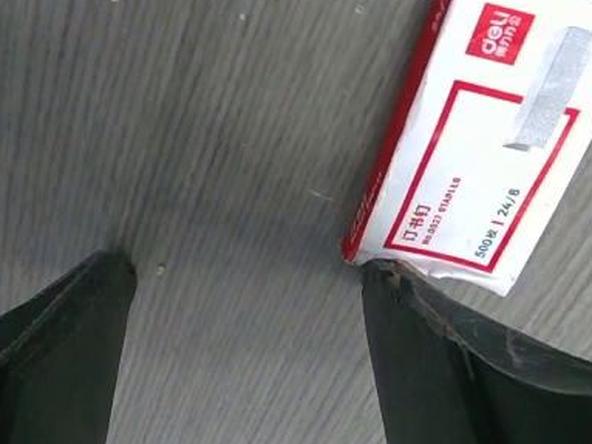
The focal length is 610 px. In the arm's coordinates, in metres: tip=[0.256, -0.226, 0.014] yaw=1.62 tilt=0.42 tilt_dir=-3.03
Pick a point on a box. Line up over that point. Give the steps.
Box: pixel (521, 62)
Going straight down, the gripper lands at: (243, 261)
Error right in the image ≈ 0.055 m
Error up in the image ≈ 0.053 m
Image right, in the arm's axes = (cos(yaw), sin(yaw)) = (cos(1.62), sin(1.62)) = (-0.049, 0.999)
Image up, in the arm's axes = (-sin(yaw), cos(yaw)) = (-0.999, -0.049)
Move = error right × image right + error up × image up = 0.055 × (-0.049, 0.999) + 0.053 × (-0.999, -0.049) = (-0.056, 0.052) m
New position = tip + move = (0.256, -0.226) + (-0.056, 0.052) = (0.200, -0.174) m
Length of the move = √((-0.056)² + 0.052²) = 0.076 m
Already lined up (within 0.02 m)? 0.076 ≥ 0.02, so no
